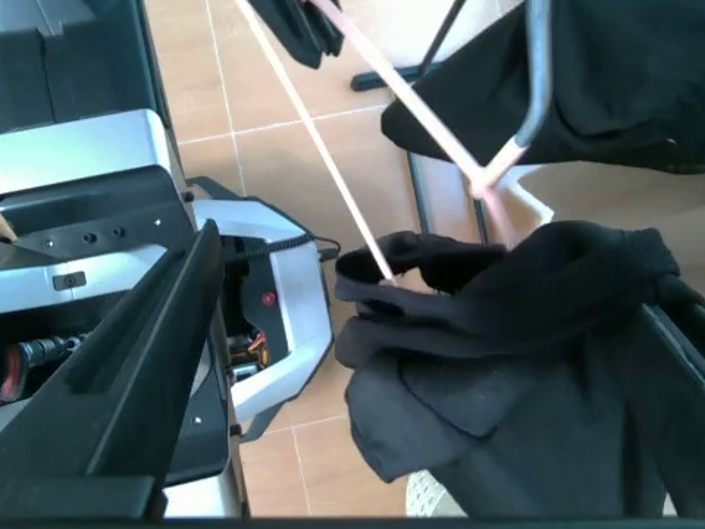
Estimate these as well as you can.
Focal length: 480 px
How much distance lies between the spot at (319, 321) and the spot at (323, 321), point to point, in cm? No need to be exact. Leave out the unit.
1
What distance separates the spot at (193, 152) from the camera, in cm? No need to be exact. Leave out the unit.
123
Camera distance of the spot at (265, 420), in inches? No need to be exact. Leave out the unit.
41
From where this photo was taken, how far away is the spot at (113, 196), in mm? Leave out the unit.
409
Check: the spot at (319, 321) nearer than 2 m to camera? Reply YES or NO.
YES
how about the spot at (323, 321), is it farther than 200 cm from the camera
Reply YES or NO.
NO
